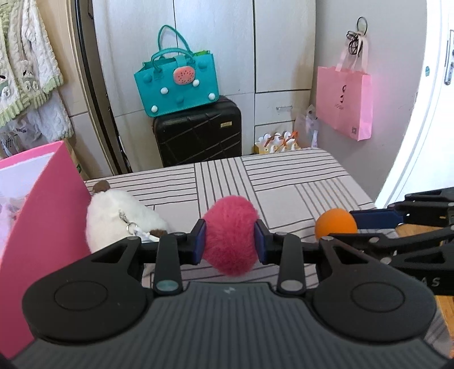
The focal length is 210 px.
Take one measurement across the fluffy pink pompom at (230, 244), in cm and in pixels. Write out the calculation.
Physical size ≈ 5.9 cm
Endpoints: (230, 275), (231, 195)
Size in pixels = √((231 − 230)² + (275 − 195)²) = 80 px
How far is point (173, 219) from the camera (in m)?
0.22
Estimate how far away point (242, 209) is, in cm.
14.8
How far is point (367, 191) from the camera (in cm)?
73.1
